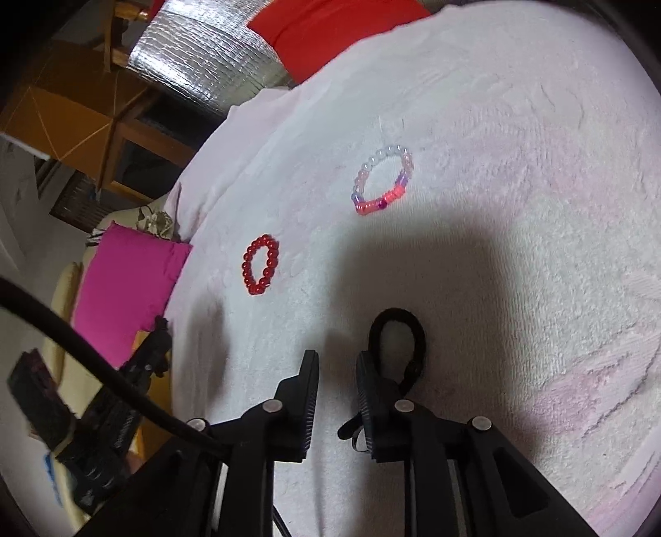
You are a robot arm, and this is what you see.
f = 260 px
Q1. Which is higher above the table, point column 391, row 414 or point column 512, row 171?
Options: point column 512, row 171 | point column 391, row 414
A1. point column 391, row 414

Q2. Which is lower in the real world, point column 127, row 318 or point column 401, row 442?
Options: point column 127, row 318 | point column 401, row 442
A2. point column 401, row 442

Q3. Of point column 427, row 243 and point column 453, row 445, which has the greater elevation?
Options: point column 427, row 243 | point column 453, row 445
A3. point column 453, row 445

